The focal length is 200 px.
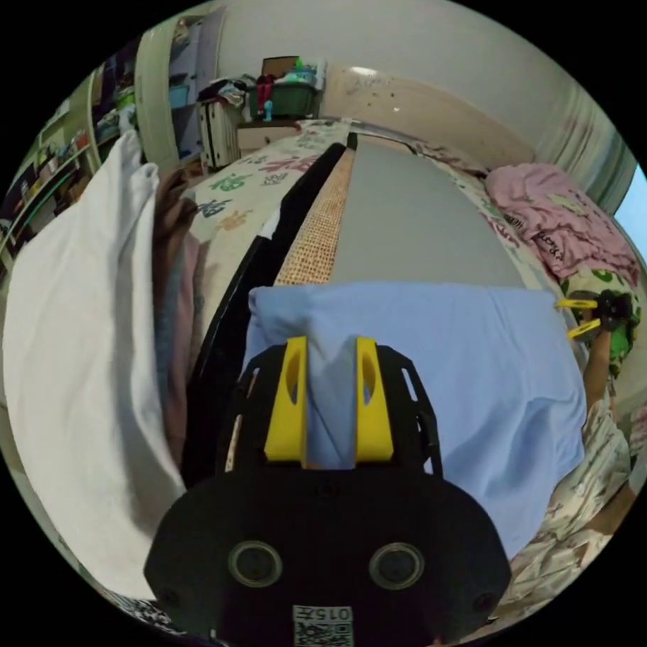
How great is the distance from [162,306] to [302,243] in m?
0.183

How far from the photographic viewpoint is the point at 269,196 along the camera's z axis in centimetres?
31.9

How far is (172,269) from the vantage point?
5.88 inches

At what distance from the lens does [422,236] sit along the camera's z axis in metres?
0.301

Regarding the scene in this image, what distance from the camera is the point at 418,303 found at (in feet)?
0.627

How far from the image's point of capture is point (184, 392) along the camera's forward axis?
5.75 inches

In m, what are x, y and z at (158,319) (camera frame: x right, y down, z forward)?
(-0.128, -0.005, 0.123)

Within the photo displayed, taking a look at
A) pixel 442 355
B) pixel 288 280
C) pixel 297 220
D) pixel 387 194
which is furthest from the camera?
pixel 387 194

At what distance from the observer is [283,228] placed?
0.875 ft

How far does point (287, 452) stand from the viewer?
0.194 ft

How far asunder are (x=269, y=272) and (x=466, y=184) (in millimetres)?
1015

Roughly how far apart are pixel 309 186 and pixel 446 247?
28.2cm

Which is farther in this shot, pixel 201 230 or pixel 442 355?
pixel 201 230

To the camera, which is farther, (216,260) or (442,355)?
(216,260)

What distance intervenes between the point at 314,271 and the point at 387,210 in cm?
22.6

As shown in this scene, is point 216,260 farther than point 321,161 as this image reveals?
No

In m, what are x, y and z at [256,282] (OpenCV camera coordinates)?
(-0.076, -0.047, 0.215)

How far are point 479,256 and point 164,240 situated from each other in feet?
1.578

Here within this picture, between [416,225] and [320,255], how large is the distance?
21.1 centimetres

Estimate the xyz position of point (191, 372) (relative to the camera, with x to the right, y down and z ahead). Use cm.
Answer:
(-12.4, 4.4, 16.0)

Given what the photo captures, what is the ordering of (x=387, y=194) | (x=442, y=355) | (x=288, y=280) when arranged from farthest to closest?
1. (x=387, y=194)
2. (x=288, y=280)
3. (x=442, y=355)

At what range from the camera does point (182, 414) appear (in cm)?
13.3

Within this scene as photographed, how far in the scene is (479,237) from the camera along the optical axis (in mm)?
351
